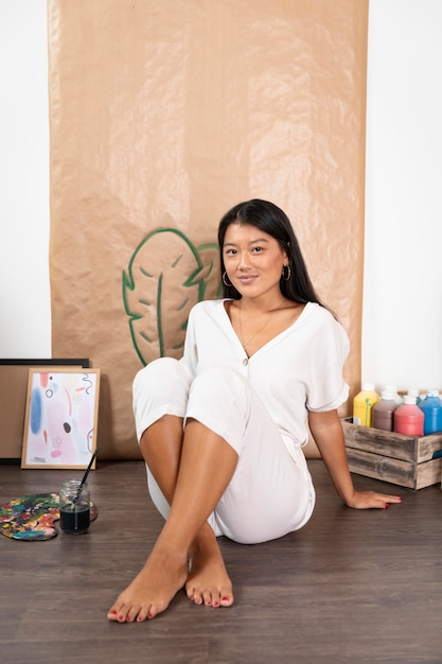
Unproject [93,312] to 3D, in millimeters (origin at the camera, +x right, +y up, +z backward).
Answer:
(-424, 65, -2225)

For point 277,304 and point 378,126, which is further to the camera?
point 378,126

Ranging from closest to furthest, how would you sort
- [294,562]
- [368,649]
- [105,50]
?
[368,649]
[294,562]
[105,50]

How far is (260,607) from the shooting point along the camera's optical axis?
127cm

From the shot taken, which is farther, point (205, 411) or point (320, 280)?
point (320, 280)

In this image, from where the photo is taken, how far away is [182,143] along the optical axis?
2168 millimetres

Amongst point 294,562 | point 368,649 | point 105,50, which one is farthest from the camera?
point 105,50

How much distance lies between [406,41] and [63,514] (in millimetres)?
1830

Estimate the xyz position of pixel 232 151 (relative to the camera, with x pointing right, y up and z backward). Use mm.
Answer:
(38, 589, -2174)

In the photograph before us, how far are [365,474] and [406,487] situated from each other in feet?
0.49

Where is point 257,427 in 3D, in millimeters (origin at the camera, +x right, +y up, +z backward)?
(74, -196, -1364)

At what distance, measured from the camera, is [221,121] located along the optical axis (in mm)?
2162

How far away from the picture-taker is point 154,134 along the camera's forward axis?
216cm

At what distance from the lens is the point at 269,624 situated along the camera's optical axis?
121cm

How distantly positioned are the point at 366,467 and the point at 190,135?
3.94ft

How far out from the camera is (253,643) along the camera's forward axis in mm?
1150

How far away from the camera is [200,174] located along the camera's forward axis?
218 centimetres

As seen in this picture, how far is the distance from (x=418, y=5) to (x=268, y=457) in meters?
1.66

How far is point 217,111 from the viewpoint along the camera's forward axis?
7.08 ft

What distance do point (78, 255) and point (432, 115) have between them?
128 centimetres

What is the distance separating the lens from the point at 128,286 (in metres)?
2.21

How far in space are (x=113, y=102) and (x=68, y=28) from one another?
0.27 meters

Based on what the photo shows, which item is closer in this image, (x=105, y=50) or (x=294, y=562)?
(x=294, y=562)
